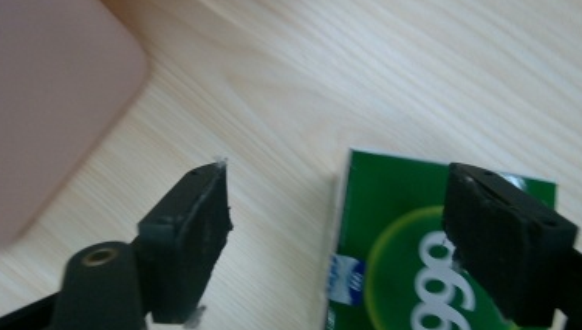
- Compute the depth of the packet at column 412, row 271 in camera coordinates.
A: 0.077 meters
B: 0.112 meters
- B
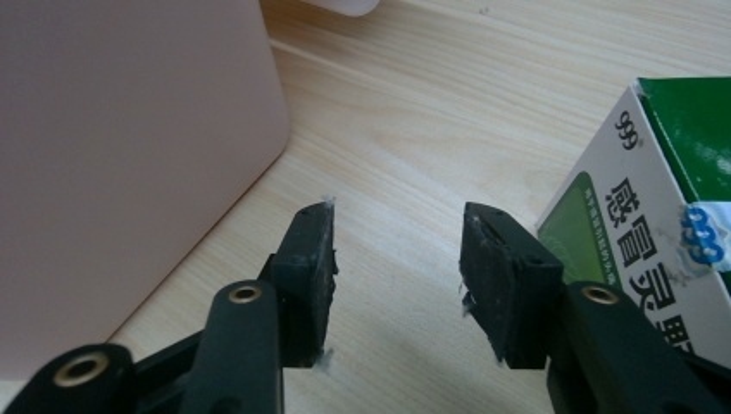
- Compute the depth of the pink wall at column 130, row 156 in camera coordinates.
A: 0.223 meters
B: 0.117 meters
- B
